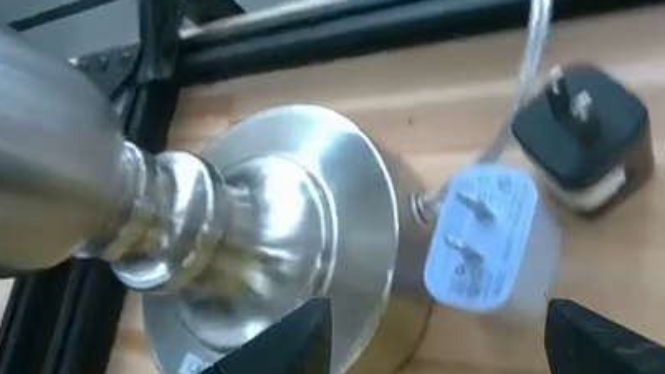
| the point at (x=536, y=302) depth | 16.5 centimetres |
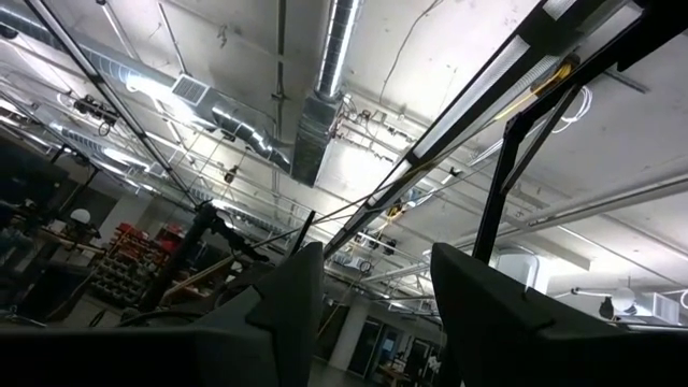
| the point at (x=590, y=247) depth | 302.0 centimetres |
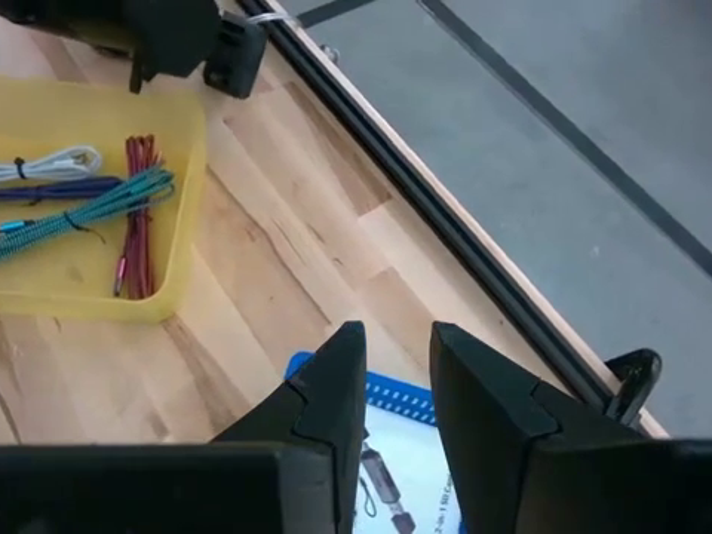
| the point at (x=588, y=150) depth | 162.4 centimetres |
